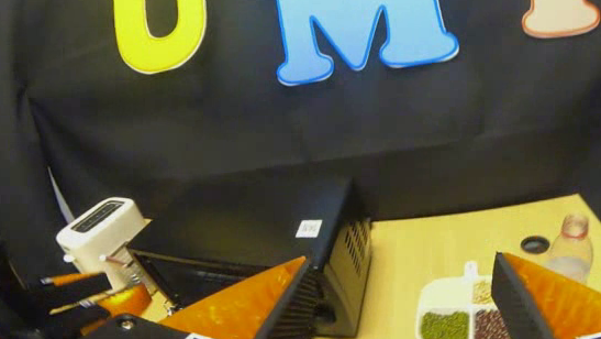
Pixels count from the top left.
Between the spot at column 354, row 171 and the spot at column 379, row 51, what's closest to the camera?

the spot at column 379, row 51

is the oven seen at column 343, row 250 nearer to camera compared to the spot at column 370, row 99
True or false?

true

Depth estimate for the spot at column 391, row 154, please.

63.6 cm

